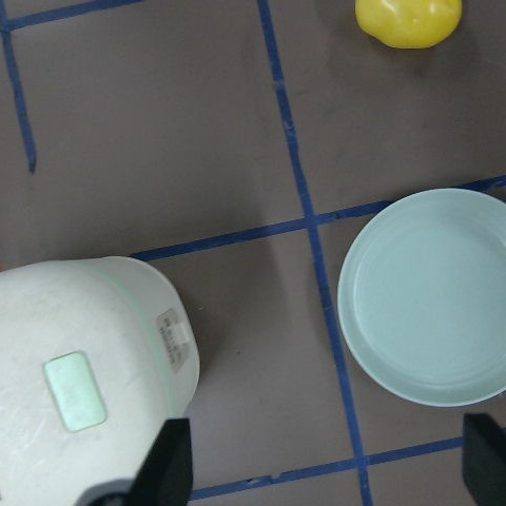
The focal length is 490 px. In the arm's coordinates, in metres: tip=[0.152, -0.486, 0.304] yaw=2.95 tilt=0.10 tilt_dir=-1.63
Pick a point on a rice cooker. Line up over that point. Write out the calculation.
Rice cooker: pixel (54, 348)
Where the gripper would land: (306, 316)
Gap right in the picture ≈ -0.151 m
Gap up in the picture ≈ 0.006 m, ignoring height (the point only appears below the landing spot because of the viewpoint)
Picture right, in the arm's axes = (cos(yaw), sin(yaw)) = (cos(2.95), sin(2.95)) = (-0.982, 0.190)
Picture up, in the arm's axes = (-sin(yaw), cos(yaw)) = (-0.190, -0.982)
Move = gap right * picture right + gap up * picture up = -0.151 * (-0.982, 0.190) + 0.006 * (-0.190, -0.982) = (0.147, -0.035) m
New position = tip + move = (0.152, -0.486) + (0.147, -0.035) = (0.299, -0.521) m
Length of the move = sqrt(0.147^2 + (-0.035)^2) = 0.151 m
Lined up already (within 0.02 m)? 0.151 >= 0.02, so no
